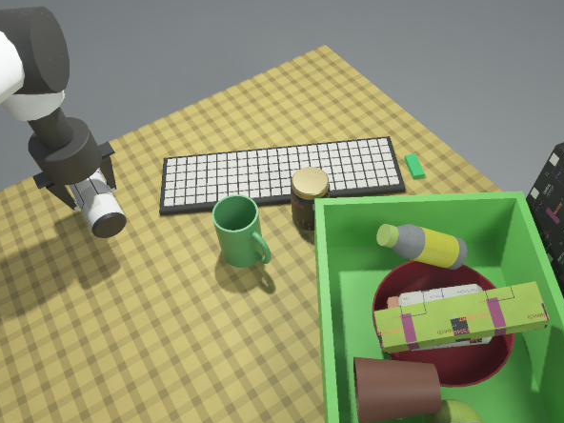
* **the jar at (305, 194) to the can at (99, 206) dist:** 311 mm
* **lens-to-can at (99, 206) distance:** 741 mm
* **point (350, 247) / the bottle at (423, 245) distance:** 169 mm
